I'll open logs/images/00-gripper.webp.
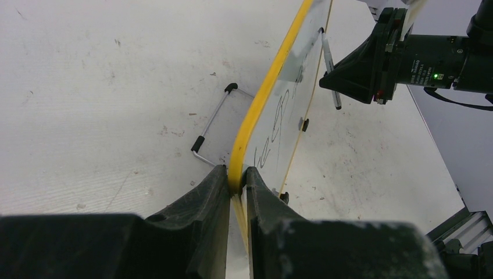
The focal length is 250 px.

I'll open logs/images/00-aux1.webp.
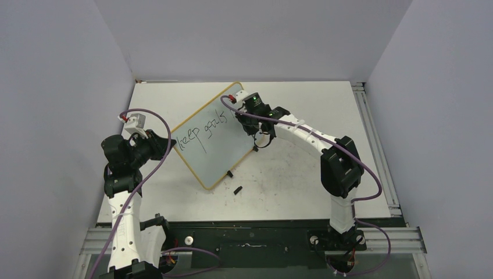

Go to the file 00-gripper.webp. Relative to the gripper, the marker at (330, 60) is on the right.
